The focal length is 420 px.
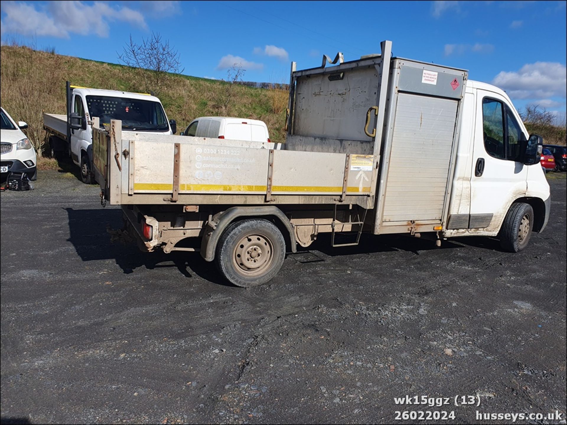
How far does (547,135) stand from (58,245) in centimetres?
3754

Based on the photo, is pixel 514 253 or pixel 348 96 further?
pixel 514 253

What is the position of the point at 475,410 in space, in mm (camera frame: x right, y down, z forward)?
(1401, 1450, 3029)

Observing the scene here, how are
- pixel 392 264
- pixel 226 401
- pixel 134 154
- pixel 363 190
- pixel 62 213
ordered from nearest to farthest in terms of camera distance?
pixel 226 401 → pixel 134 154 → pixel 363 190 → pixel 392 264 → pixel 62 213

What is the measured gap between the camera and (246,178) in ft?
14.7

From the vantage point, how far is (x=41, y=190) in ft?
30.0

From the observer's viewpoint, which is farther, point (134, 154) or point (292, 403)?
point (134, 154)

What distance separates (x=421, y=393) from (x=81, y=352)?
8.63ft

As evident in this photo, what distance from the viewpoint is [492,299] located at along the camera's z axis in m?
5.16

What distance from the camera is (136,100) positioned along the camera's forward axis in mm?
10867

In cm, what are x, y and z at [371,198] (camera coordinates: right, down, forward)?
(113, -17, 534)

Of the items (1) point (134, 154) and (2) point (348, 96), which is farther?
(2) point (348, 96)

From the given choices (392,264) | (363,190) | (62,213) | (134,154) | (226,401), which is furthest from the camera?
(62,213)

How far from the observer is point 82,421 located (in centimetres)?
242

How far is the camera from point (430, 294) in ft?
17.0

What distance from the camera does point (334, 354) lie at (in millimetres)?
3590

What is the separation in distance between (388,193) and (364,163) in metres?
0.60

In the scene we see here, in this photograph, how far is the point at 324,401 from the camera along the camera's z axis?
298cm

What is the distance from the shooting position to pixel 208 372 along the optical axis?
3.21m

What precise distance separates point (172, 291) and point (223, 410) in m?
2.04

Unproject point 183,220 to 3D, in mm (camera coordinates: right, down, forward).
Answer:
(-1128, 86, 4672)

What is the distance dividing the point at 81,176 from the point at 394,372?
10.8 meters

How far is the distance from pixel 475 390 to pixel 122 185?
138 inches
